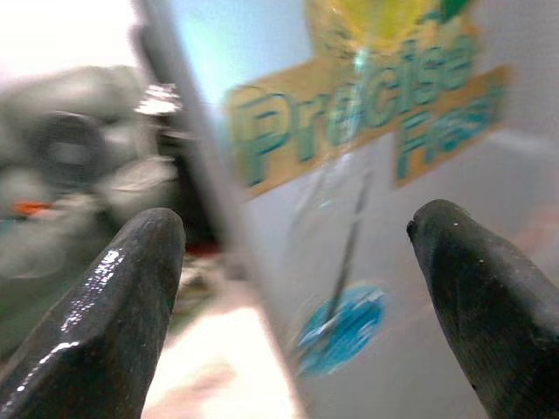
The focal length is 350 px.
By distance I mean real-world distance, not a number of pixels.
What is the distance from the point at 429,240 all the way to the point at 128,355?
0.241 ft

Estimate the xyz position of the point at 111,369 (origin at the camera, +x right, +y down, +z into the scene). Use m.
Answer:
(-0.028, 0.028, 0.059)

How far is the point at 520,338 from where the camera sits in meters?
0.061

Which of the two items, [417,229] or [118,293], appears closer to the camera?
[118,293]

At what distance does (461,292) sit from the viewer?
0.075 m

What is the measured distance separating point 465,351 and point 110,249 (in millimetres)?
80

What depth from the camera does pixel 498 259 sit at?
67 millimetres

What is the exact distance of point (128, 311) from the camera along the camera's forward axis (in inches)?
2.51

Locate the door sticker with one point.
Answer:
(367, 113)

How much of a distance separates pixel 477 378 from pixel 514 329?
0.72 inches

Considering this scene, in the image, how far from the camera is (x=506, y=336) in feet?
0.211

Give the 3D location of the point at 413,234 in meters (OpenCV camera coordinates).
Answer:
(0.039, 0.008, 0.102)

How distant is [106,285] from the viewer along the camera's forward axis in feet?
0.210

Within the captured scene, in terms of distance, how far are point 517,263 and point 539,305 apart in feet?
0.034

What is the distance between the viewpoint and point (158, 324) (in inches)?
3.06

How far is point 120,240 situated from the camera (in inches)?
3.04
